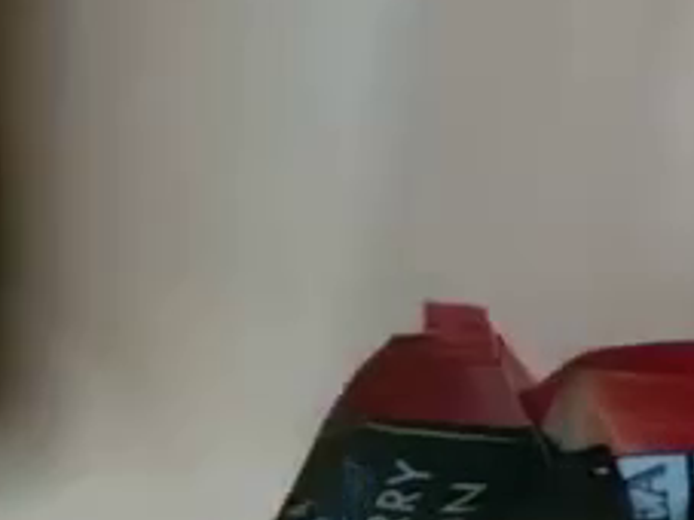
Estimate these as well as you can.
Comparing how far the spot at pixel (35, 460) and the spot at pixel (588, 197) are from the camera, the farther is the spot at pixel (35, 460).
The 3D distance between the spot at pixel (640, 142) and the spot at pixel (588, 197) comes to 11 millimeters.
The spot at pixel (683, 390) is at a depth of 90 millimeters.
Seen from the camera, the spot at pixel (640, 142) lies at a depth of 139 millimeters.
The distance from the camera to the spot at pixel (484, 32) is 149 millimeters.
